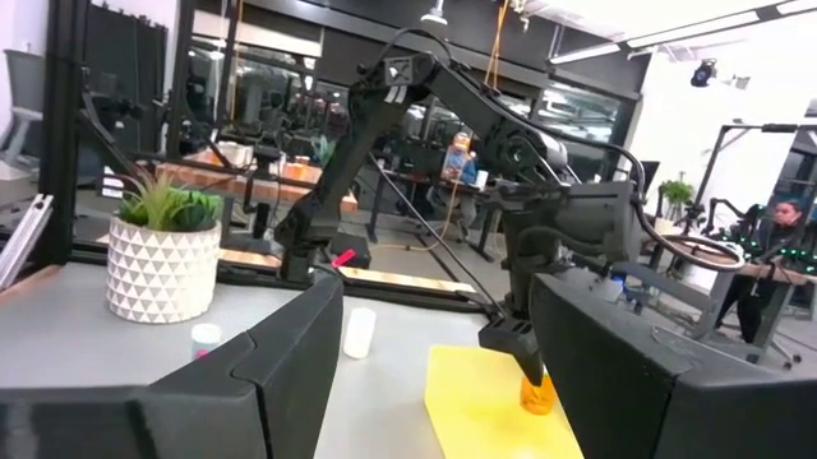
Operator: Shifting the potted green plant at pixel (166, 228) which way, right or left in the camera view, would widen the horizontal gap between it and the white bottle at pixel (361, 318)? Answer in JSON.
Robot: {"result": "left"}
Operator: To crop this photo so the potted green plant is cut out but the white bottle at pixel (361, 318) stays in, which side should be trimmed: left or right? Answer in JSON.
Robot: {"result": "left"}
